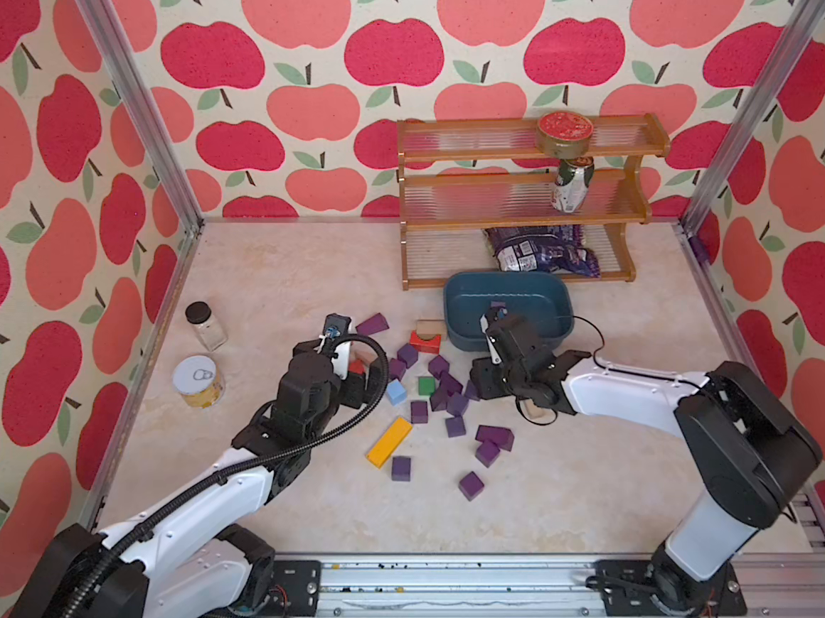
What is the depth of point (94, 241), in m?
0.90
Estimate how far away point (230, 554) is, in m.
0.64
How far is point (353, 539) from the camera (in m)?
0.80
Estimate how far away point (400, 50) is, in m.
0.96
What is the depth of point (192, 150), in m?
1.12
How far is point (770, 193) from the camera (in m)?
1.01
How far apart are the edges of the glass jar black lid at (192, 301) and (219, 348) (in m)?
0.11
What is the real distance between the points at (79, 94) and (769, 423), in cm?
106.6
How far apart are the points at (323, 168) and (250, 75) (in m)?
0.25
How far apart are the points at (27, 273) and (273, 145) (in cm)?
52.6
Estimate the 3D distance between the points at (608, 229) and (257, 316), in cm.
79.7
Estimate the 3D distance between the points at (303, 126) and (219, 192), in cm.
28.8
